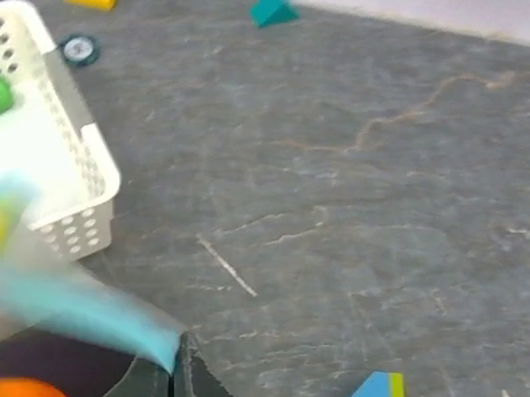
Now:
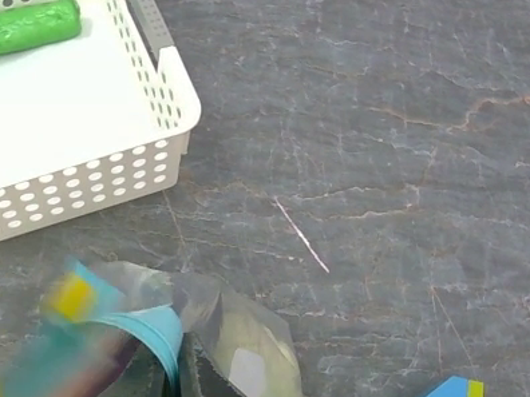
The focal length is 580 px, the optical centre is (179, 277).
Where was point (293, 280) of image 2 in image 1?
[225, 307]
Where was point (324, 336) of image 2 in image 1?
[259, 354]
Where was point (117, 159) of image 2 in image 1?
[48, 230]
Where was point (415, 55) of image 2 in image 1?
[306, 89]
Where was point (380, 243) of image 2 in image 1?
[298, 262]
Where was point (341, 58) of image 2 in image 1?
[241, 101]
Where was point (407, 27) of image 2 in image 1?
[296, 65]
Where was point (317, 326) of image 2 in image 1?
[252, 346]
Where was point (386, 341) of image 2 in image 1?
[315, 350]
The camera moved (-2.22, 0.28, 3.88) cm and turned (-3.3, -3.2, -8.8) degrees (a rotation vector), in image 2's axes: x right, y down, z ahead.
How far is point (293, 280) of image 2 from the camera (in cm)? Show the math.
Match in image 1: (225, 307)
Lens distortion: small
Without the rotation = (225, 307) rotated by (3.3, 3.2, 8.8) degrees = (255, 283)
Parallax in x = 255 - 293 = -38 px
Pixels from centre = 255 - 179 = 76 px
Depth = (focal length · move right - pixels from centre · move ahead) / parallax = (580 · (-2.22) - 76 · 3.88) / (-38) = (-1287.6 - 294.88) / (-38) = -1582.48 / (-38) = 41.6 cm
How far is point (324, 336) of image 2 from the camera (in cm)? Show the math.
Match in image 1: (259, 354)
Lens distortion: small
Without the rotation = (259, 354) rotated by (3.3, 3.2, 8.8) degrees = (281, 335)
Parallax in x = 281 - 324 = -43 px
Pixels from centre = 281 - 179 = 102 px
Depth = (focal length · move right - pixels from centre · move ahead) / parallax = (580 · (-2.22) - 102 · 3.88) / (-43) = (-1287.6 - 395.76) / (-43) = -1683.36 / (-43) = 39.1 cm
